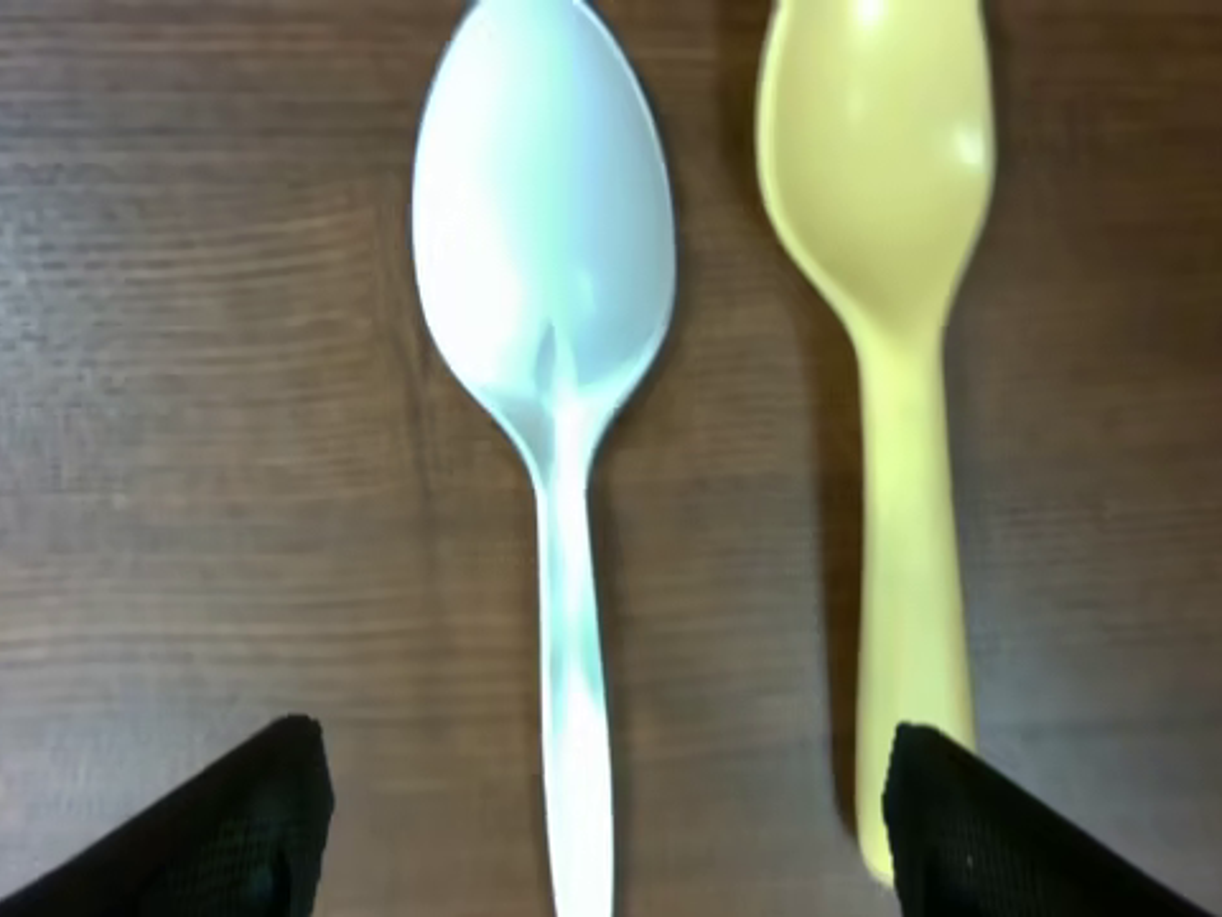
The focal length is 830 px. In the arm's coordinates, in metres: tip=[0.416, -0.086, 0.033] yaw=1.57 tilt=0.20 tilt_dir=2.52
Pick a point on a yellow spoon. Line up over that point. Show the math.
Yellow spoon: at (882, 154)
Spot straight below the gripper: (575, 599)
Gap right in the image ≈ 0.042 m
Gap up in the image ≈ 0.069 m
Image right, in the arm's axes = (cos(yaw), sin(yaw)) = (cos(1.57), sin(1.57)) = (0.001, 1.000)
Image up, in the arm's axes = (-sin(yaw), cos(yaw)) = (-1.000, 0.001)
Move = gap right × image right + gap up × image up = 0.042 × (0.001, 1.000) + 0.069 × (-1.000, 0.001) = (-0.069, 0.042) m
New position = tip + move = (0.416, -0.086) + (-0.069, 0.042) = (0.347, -0.044) m
Distance to move = √((-0.069)² + 0.042²) = 0.081 m
Lined up already (within 0.02 m)? 0.081 ≥ 0.02, so no
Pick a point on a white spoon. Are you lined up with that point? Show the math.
White spoon: at (551, 281)
Spot straight below the gripper: (575, 599)
Gap right in the image ≈ -0.003 m
Gap up in the image ≈ 0.052 m
Image right, in the arm's axes = (cos(yaw), sin(yaw)) = (cos(1.57), sin(1.57)) = (0.001, 1.000)
Image up, in the arm's axes = (-sin(yaw), cos(yaw)) = (-1.000, 0.001)
Move = gap right × image right + gap up × image up = -0.003 × (0.001, 1.000) + 0.052 × (-1.000, 0.001) = (-0.052, -0.003) m
New position = tip + move = (0.416, -0.086) + (-0.052, -0.003) = (0.364, -0.089) m
Distance to move = √((-0.052)² + (-0.003)²) = 0.052 m
Lined up (within 0.02 m)? 0.052 ≥ 0.02, so no
